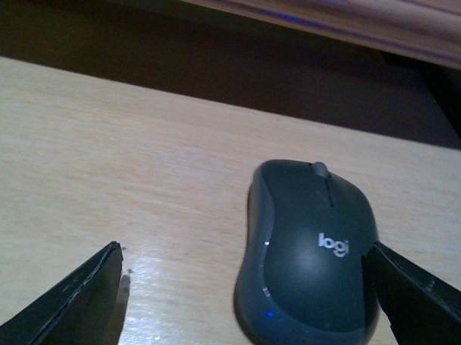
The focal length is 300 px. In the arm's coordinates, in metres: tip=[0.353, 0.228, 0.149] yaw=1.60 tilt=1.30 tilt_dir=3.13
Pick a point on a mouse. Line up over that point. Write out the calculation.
Mouse: pixel (306, 302)
Where the gripper would land: (231, 280)
Offset right in the picture ≈ 0.023 m
Offset up in the picture ≈ -0.013 m
Picture right, in the arm's axes = (cos(yaw), sin(yaw)) = (cos(1.60), sin(1.60)) = (-0.029, 1.000)
Picture up, in the arm's axes = (-sin(yaw), cos(yaw)) = (-1.000, -0.029)
Move = offset right × picture right + offset up × picture up = 0.023 × (-0.029, 1.000) + (-0.013) × (-1.000, -0.029) = (0.012, 0.023) m
Goal = tip + move = (0.353, 0.228) + (0.012, 0.023) = (0.365, 0.251) m
Length of the move = √(0.012² + 0.023²) = 0.026 m
Lined up to begin with (within 0.02 m)? 0.026 ≥ 0.02, so no
